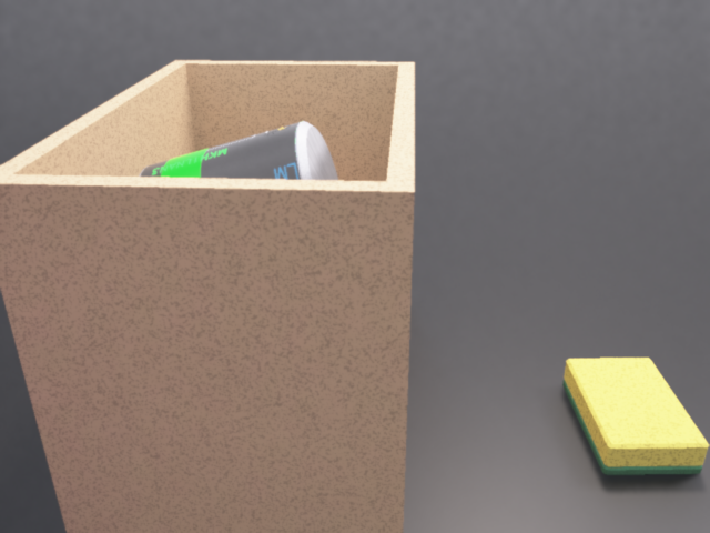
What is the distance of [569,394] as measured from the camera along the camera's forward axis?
52.0cm

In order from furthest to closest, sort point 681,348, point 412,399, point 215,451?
point 681,348 > point 412,399 > point 215,451

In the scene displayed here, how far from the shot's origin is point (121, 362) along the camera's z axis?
1.158ft

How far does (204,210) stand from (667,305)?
1.626ft

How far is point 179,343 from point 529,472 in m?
0.25

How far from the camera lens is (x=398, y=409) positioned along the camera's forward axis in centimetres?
35.3

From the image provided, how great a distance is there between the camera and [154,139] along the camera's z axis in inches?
19.85

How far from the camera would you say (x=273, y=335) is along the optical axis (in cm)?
33.9

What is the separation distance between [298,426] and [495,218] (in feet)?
1.75

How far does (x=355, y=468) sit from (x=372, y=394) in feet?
0.16

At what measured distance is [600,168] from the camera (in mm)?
1000

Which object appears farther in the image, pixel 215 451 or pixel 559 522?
pixel 559 522

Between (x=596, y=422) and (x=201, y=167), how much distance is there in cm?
30.5

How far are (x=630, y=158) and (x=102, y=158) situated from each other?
846mm

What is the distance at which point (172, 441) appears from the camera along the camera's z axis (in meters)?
0.37

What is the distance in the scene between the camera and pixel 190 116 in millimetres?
585

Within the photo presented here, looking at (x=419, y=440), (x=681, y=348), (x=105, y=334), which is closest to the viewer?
(x=105, y=334)

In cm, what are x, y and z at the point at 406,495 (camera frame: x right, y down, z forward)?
(3.3, 14.5, 43.7)

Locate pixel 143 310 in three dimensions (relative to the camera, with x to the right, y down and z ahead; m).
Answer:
(-0.103, 0.021, 0.338)

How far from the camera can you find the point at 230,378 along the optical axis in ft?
1.16

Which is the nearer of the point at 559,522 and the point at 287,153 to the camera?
the point at 287,153

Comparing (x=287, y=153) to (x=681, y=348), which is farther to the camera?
(x=681, y=348)

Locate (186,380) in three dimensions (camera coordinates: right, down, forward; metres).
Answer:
(-0.086, 0.058, 0.355)
